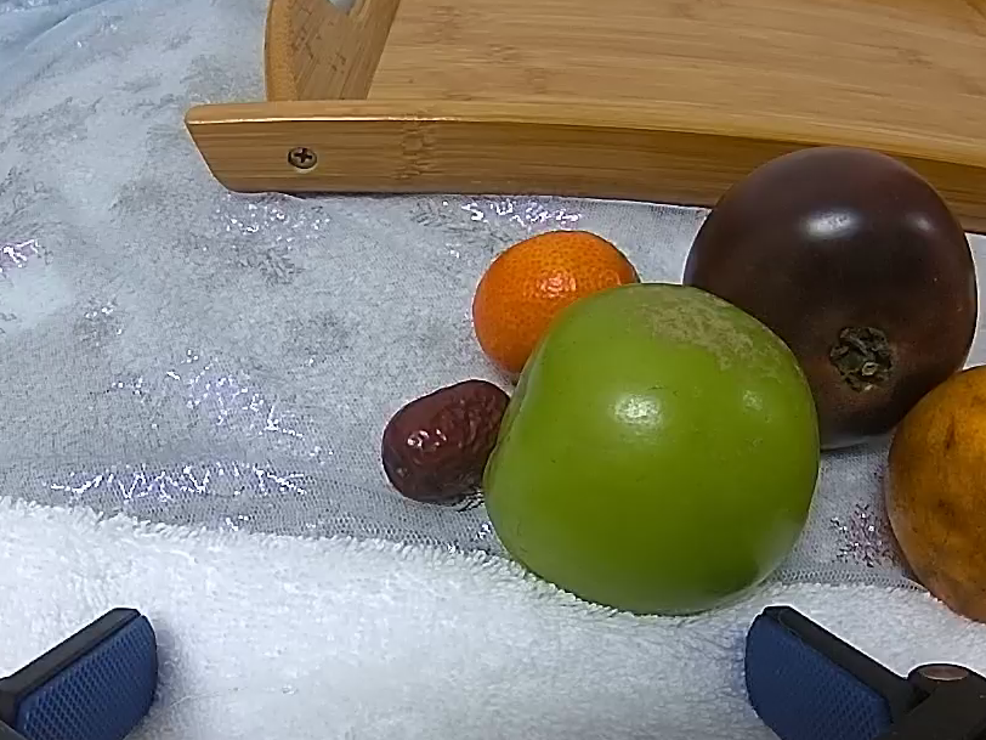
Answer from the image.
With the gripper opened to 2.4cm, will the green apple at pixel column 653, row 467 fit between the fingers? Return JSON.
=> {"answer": false}
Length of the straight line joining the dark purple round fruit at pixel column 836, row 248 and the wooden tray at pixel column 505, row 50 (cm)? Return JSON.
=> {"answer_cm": 18.5}
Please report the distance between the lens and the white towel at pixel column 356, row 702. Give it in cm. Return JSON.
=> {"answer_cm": 13.9}
